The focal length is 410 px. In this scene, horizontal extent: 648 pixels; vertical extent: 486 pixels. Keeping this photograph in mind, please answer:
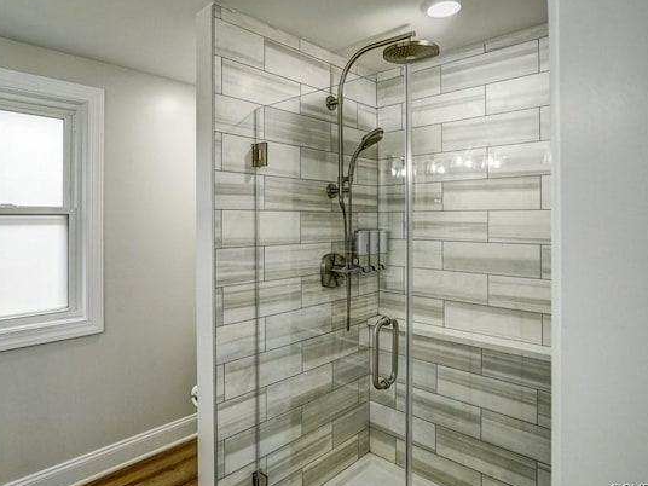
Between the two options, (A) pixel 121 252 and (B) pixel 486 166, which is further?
(A) pixel 121 252

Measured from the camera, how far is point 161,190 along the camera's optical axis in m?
2.35

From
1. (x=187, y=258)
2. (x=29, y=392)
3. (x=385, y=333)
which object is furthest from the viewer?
(x=187, y=258)

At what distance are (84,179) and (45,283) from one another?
0.57m

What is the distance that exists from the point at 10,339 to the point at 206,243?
112 centimetres

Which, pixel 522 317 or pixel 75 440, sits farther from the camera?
pixel 75 440

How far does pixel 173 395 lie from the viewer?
2.42 meters

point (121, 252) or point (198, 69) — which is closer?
point (198, 69)

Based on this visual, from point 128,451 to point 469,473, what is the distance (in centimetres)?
185

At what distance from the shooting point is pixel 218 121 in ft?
5.10

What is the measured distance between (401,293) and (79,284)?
1.73 m

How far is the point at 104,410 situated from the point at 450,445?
1.80 m

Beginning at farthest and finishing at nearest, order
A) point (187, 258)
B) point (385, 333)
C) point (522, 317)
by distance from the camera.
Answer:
point (187, 258) > point (385, 333) > point (522, 317)

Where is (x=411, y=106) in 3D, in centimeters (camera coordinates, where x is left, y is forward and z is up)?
(-27, 130, 42)

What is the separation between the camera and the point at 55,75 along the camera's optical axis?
1.93m

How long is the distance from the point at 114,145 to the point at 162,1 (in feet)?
2.95

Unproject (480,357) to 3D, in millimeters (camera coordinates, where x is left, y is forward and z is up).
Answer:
(-450, 1213, -331)

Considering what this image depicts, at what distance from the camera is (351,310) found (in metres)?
1.47

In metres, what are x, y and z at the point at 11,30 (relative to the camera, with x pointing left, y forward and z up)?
(1.36, 1.71, 0.93)

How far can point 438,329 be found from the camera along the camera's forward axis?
4.16 feet

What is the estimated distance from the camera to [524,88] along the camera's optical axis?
3.63 feet

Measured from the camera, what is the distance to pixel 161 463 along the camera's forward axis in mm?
2223

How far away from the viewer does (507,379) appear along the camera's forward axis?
118cm
